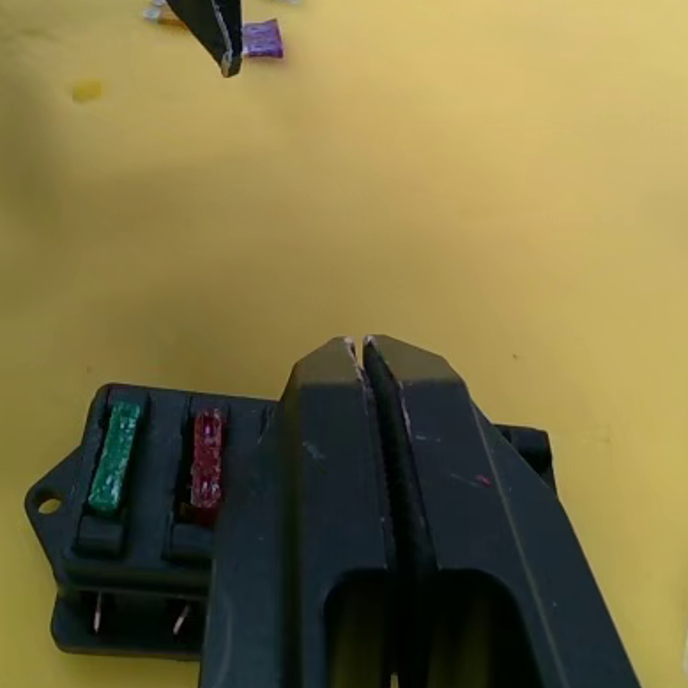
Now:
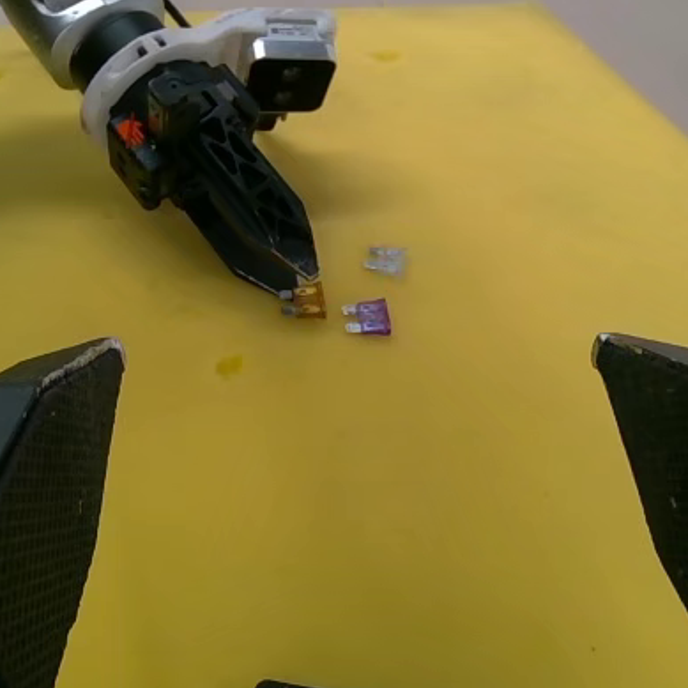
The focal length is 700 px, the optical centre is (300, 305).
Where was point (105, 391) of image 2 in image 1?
on the gripper
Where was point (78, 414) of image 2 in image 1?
on the gripper
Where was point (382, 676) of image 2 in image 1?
[266, 389]
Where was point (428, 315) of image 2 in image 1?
[327, 37]
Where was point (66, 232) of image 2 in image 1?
out of view
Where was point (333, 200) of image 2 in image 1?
out of view
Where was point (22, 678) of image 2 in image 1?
on the gripper
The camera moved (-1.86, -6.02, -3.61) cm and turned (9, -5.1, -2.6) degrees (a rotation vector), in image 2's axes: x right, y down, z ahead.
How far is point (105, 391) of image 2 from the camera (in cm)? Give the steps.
In image 1: it moves with the camera, so can't triangulate
Estimated depth ≈ 9.8 cm
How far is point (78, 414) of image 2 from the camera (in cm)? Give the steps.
In image 1: it moves with the camera, so can't triangulate
Estimated depth ≈ 8.5 cm
